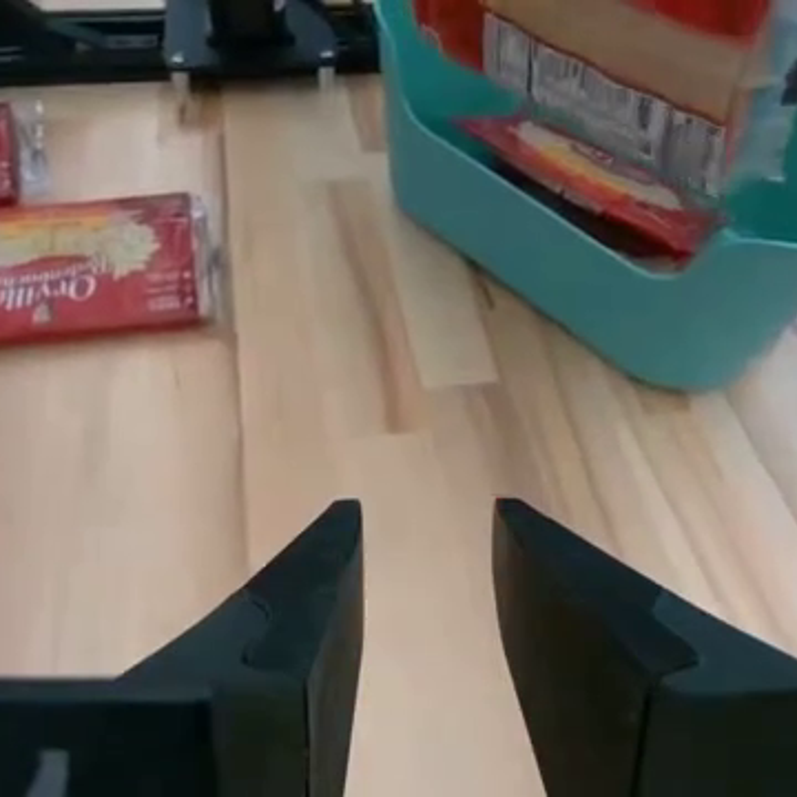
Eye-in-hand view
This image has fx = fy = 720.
[request] My fingers vs the teal basket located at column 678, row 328: how far apart, left to right?
[reply] 13.9cm right
[request] What's the approach distance from the fingertips to the red packet located at column 49, row 273?
[reply] around 29.0cm
[request] How far laterally do the gripper fingers have to travel to be aligned with the red packet located at column 49, row 273?
[reply] 18.2cm left
[request] would 10cm of forward travel leave the gripper short of the teal basket
(Y/N)
[reply] Y
